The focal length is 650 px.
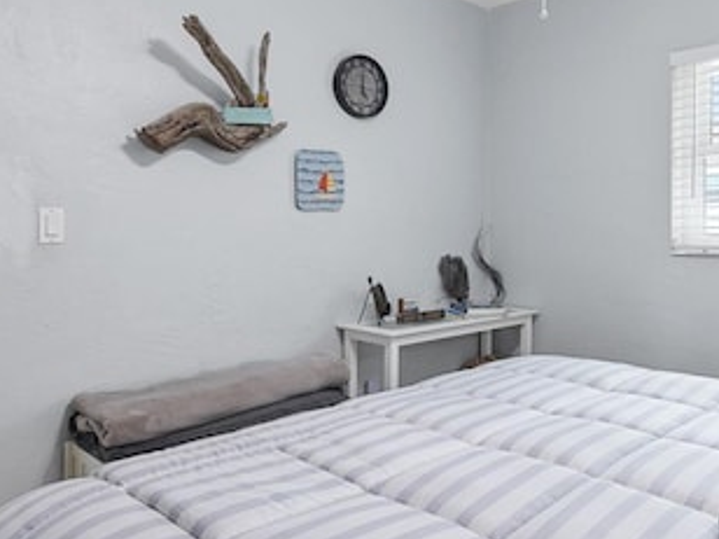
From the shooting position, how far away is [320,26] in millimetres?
3056

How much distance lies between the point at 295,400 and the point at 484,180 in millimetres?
1850

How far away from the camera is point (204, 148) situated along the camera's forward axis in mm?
2749

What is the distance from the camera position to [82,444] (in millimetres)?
2430

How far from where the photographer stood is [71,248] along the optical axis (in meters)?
2.46

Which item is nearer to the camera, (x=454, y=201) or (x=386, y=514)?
(x=386, y=514)

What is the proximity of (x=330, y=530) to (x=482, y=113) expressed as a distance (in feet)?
10.1

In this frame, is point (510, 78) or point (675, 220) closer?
point (675, 220)

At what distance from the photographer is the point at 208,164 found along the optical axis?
2.77 metres

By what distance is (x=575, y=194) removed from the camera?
11.0 ft

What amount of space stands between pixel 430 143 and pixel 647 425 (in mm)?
2256

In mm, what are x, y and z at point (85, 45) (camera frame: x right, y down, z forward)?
(-946, -802, 2435)

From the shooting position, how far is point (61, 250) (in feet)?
8.03

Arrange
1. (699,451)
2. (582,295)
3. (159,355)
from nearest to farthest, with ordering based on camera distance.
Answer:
(699,451) → (159,355) → (582,295)

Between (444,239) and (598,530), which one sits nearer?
(598,530)

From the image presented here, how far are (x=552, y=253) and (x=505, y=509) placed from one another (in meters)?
2.48

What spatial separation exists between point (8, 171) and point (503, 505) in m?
1.94

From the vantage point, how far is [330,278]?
3171mm

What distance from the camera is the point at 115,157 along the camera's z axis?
2536 millimetres

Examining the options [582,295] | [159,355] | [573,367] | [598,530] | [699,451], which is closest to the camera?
[598,530]

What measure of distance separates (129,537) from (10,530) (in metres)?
0.28

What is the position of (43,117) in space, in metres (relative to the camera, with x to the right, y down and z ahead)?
(-1.05, -0.52, 2.38)

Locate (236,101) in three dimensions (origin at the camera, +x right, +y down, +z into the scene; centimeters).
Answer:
(-48, -69, 273)
